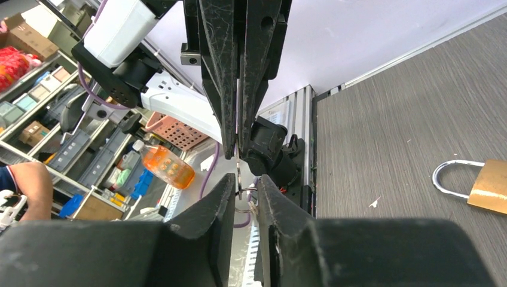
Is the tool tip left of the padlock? yes
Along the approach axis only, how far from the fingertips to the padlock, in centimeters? about 5.8 centimeters
